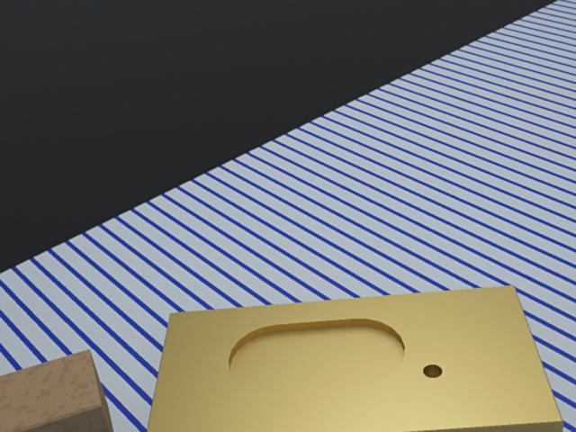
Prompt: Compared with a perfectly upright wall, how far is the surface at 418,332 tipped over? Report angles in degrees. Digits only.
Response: 90

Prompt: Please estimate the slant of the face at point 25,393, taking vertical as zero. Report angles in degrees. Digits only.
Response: 90

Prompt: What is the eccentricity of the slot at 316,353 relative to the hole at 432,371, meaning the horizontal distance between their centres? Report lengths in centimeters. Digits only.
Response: 4.4

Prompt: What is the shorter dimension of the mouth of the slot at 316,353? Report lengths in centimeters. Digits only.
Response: 3.7

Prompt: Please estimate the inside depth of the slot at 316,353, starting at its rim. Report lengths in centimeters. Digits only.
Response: 0.4

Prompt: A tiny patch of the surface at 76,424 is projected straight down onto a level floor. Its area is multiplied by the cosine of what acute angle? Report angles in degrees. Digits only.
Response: 90

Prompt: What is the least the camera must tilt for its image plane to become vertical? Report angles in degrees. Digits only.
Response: 33

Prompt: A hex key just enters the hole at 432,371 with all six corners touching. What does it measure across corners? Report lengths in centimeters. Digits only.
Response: 0.7

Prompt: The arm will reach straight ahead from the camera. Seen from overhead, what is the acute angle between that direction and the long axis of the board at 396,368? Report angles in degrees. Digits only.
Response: 85

